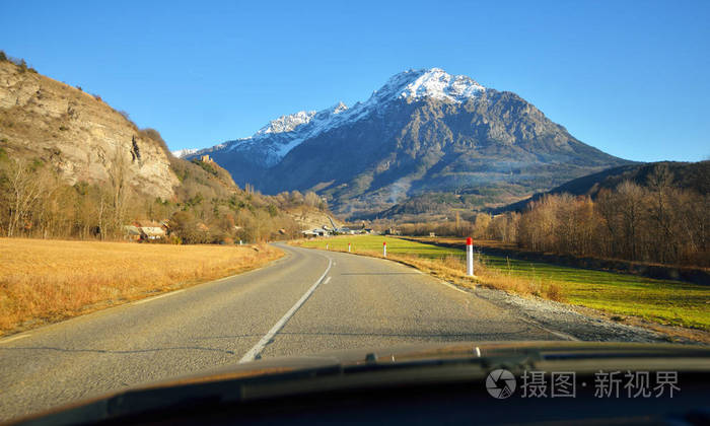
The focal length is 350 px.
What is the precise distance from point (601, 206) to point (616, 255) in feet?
28.0

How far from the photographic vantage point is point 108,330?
19.8 ft

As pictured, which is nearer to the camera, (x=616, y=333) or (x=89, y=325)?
(x=616, y=333)

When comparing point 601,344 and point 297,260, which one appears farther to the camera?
point 297,260

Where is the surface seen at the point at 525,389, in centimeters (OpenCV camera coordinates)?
(92, 95, 185)

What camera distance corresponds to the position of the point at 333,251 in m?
55.7

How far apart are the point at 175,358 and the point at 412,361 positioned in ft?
11.4

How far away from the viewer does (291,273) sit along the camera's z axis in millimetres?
17641

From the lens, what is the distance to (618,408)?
64.1 inches

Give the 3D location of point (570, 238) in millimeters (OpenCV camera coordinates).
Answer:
(33134, 3976, 53219)

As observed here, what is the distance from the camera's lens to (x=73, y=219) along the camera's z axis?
49375 mm

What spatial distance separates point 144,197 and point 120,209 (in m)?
24.7

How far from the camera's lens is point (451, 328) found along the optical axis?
559 centimetres

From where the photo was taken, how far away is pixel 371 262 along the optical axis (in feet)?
85.7

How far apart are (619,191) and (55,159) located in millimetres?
92250

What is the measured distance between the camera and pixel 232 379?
194 cm

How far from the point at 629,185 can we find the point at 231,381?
203ft

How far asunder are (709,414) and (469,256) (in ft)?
43.6

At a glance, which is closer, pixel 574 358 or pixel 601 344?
pixel 574 358

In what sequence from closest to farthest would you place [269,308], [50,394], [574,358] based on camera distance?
[574,358]
[50,394]
[269,308]

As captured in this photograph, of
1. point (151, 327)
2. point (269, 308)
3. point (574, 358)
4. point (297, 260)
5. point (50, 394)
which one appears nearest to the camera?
point (574, 358)

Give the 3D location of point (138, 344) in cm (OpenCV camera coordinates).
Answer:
(-316, 192, 506)

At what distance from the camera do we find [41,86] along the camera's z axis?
2766 inches
